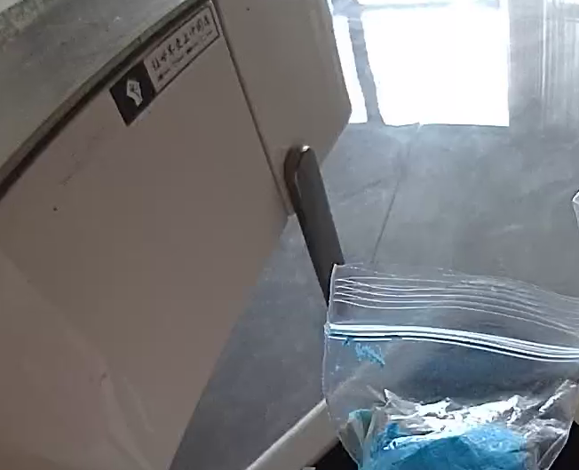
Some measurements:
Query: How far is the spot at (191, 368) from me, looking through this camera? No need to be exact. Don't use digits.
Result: fifteen inches
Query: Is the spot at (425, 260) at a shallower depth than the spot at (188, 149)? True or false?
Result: false
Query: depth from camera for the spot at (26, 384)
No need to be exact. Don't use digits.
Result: ten inches
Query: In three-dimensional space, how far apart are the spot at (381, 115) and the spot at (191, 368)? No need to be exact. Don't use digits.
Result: twenty-seven inches
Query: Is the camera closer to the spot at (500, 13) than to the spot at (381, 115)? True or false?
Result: false
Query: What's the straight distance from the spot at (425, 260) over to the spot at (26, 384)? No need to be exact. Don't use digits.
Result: twenty inches
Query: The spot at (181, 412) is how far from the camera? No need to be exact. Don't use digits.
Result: fifteen inches
